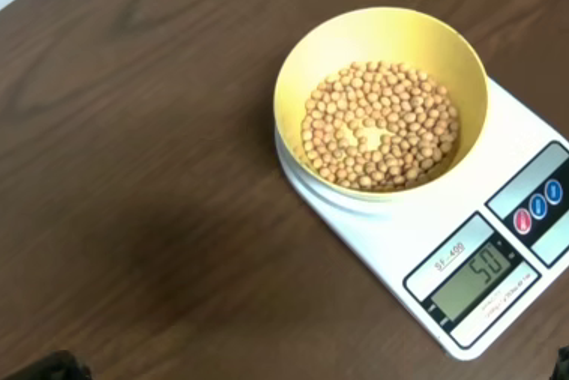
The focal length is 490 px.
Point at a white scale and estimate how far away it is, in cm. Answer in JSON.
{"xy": [467, 250], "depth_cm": 30.1}
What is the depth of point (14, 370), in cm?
31.9
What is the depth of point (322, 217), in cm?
32.0
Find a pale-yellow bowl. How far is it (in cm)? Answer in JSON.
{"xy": [377, 33], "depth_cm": 31.0}
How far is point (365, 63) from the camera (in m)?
0.320
